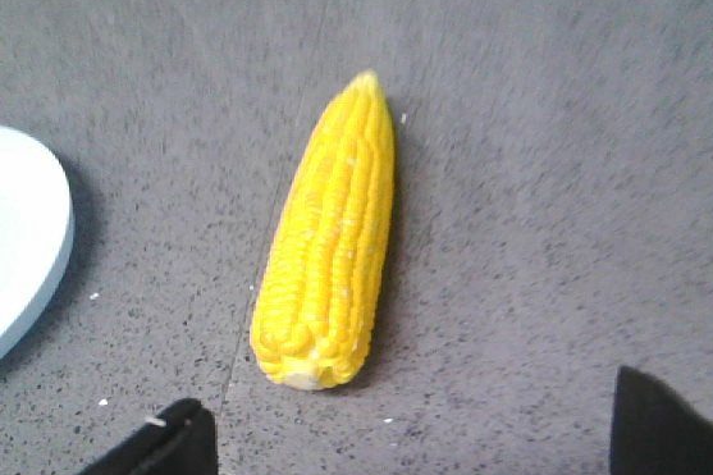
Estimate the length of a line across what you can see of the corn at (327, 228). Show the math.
Real size ~ 4.8 cm
Opposite edges: (280, 219), (387, 240)
Size in the image = sqrt((387 - 280)**2 + (240 - 219)**2) = 109 px
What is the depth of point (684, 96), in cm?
34.8
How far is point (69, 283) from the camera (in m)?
0.319
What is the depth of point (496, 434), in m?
0.255
